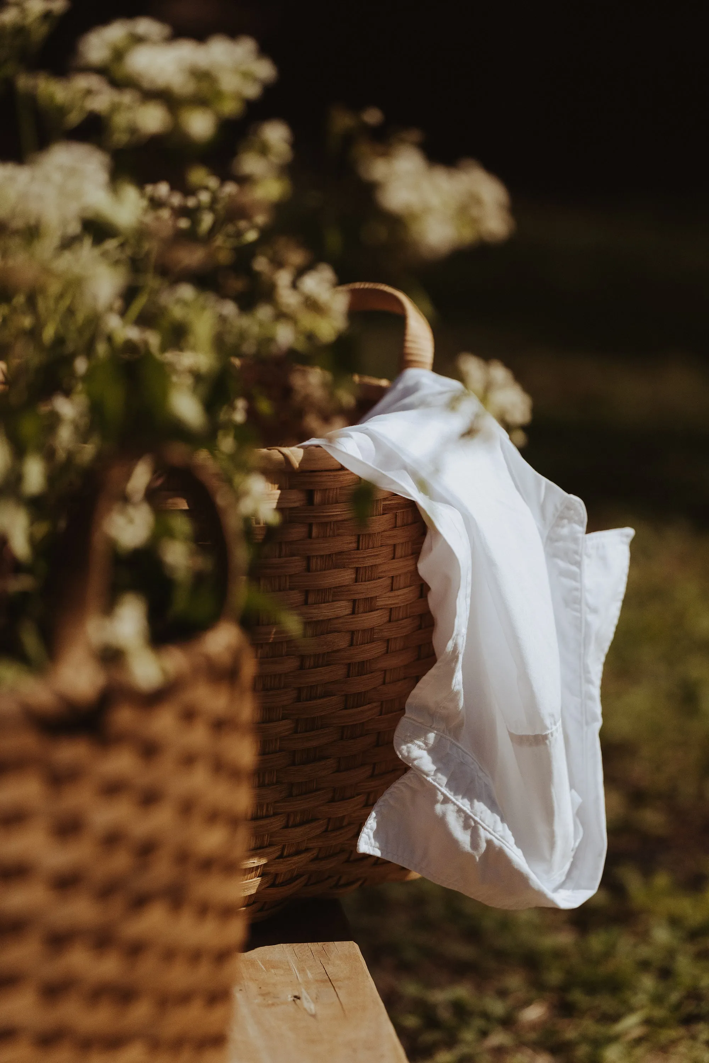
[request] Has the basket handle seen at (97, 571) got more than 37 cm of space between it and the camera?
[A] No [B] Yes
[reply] [B] Yes
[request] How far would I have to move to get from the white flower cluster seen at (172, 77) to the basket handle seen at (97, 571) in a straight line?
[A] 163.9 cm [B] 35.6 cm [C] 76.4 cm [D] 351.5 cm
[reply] [B] 35.6 cm
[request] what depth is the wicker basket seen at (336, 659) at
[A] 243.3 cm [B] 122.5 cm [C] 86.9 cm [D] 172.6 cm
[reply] [C] 86.9 cm
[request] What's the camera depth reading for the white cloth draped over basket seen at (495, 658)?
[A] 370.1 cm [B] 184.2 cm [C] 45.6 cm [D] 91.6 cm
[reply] [D] 91.6 cm
